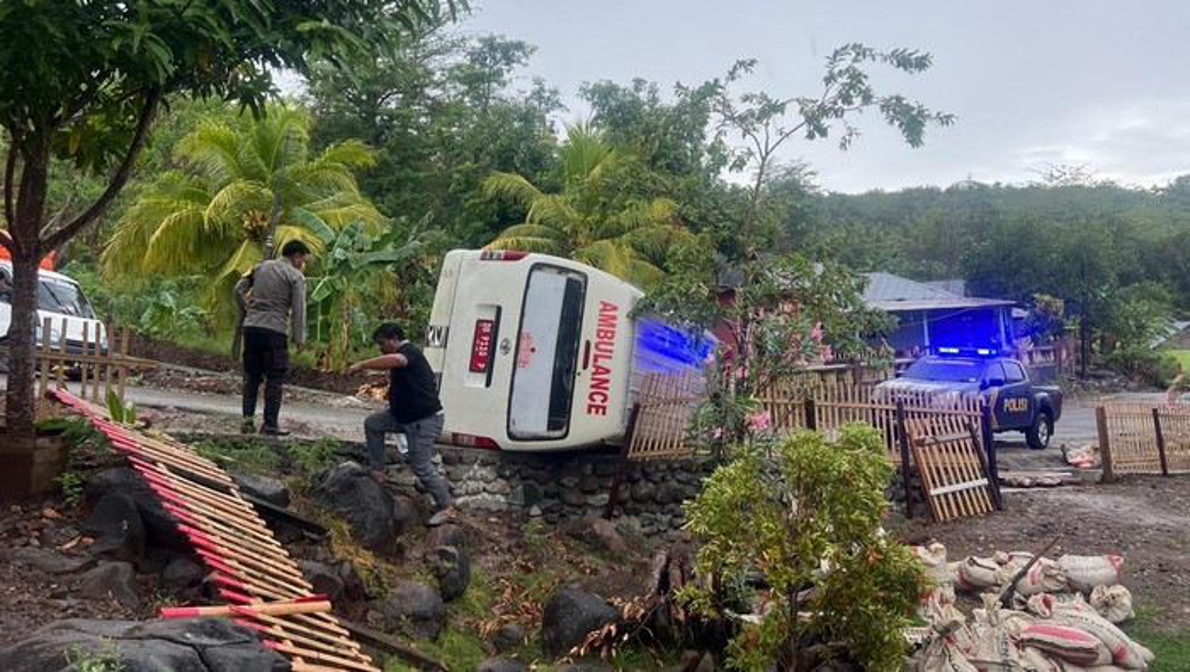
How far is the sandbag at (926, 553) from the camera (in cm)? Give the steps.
Opposite edges: (909, 547), (946, 547)
Actual size: about 29.5 cm
Size in pixels = 946 - 909 = 37 px
Focal length: about 1010 px
Depth = focal length * actual size / size in pixels = 1010 * 29.5 / 37 = 805.3 cm
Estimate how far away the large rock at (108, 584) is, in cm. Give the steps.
Opposite edges: (78, 584), (137, 584)
Actual size: about 33.4 cm
Size in pixels = 137 - 78 = 59 px
Depth = focal length * actual size / size in pixels = 1010 * 33.4 / 59 = 571.8 cm
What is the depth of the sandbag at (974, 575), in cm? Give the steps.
Opposite edges: (954, 573), (1000, 573)
Actual size: about 37.1 cm
Size in pixels = 1000 - 954 = 46 px
Depth = focal length * actual size / size in pixels = 1010 * 37.1 / 46 = 814.6 cm
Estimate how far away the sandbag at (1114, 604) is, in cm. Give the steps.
Opposite edges: (1088, 602), (1133, 602)
Actual size: about 32.4 cm
Size in pixels = 1133 - 1088 = 45 px
Depth = focal length * actual size / size in pixels = 1010 * 32.4 / 45 = 727.2 cm
